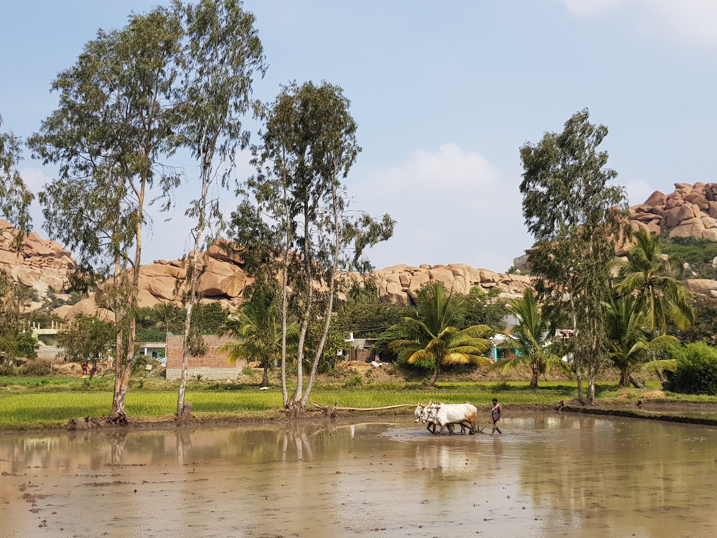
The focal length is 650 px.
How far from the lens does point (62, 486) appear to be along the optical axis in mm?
12141

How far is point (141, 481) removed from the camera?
12.6 m

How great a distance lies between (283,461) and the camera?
15031 mm

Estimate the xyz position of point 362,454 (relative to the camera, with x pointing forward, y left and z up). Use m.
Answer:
(16.38, -0.11, -4.63)

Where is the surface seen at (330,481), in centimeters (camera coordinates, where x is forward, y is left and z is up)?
(1248, 54, -405)

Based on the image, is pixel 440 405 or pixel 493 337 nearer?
pixel 440 405

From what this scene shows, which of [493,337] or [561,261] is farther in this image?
[493,337]

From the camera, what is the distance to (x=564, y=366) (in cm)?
3725

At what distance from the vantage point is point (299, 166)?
2698 cm

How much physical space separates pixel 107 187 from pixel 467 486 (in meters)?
16.6

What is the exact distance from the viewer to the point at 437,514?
31.9 feet

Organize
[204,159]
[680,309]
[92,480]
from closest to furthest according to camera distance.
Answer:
[92,480] → [204,159] → [680,309]

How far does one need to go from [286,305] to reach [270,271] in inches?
67.4

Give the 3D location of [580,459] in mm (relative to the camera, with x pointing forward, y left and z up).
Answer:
(15055, -5098, -4370)

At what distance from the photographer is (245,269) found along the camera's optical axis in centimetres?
2633

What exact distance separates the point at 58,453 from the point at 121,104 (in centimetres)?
1263

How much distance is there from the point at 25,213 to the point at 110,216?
267 centimetres

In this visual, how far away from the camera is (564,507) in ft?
33.1

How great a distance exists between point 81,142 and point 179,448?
476 inches

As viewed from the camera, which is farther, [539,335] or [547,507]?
[539,335]

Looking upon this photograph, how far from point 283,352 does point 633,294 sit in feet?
83.3

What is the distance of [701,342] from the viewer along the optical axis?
36.5 meters

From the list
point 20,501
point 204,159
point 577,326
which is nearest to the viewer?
point 20,501
